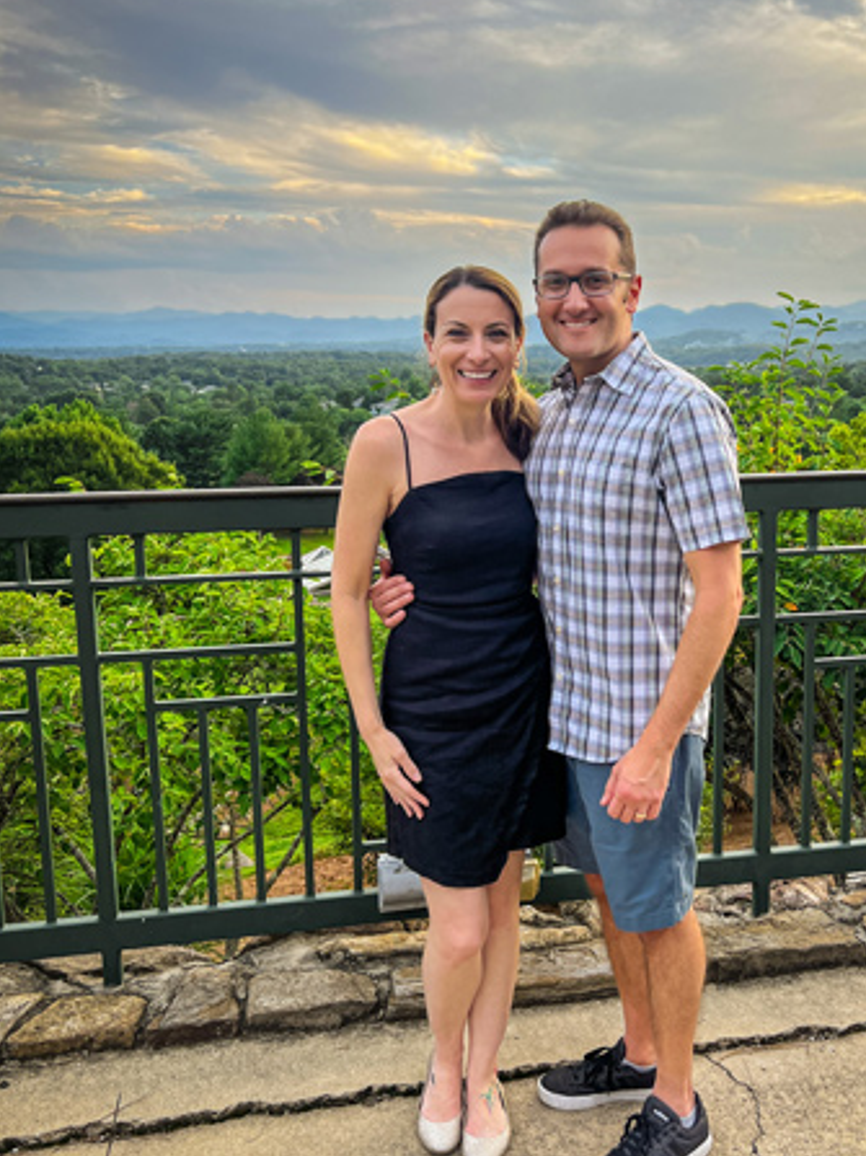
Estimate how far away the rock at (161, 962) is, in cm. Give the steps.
Opposite edges: (123, 969), (210, 958)
True size ≈ 21.3 cm
Apparent size = √((210 − 123)² + (969 − 958)²) = 88 px
Focal length ≈ 1060 px
Depth = focal length × true size ÷ apparent size = 1060 × 21.3 ÷ 88 = 256.6 cm
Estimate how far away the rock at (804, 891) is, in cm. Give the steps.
Opposite edges: (771, 895), (830, 891)
True size ≈ 15.9 cm
Apparent size = √((830 − 771)² + (895 − 891)²) = 59 px
Depth = focal length × true size ÷ apparent size = 1060 × 15.9 ÷ 59 = 285.7 cm
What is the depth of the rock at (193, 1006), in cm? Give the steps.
Opposite edges: (146, 1029), (237, 1029)
True size ≈ 19.7 cm
Apparent size = 237 − 146 = 91 px
Depth = focal length × true size ÷ apparent size = 1060 × 19.7 ÷ 91 = 229.5 cm
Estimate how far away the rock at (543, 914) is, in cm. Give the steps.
Opposite edges: (519, 916), (574, 919)
True size ≈ 14.5 cm
Apparent size = √((574 − 519)² + (919 − 916)²) = 55 px
Depth = focal length × true size ÷ apparent size = 1060 × 14.5 ÷ 55 = 279.5 cm
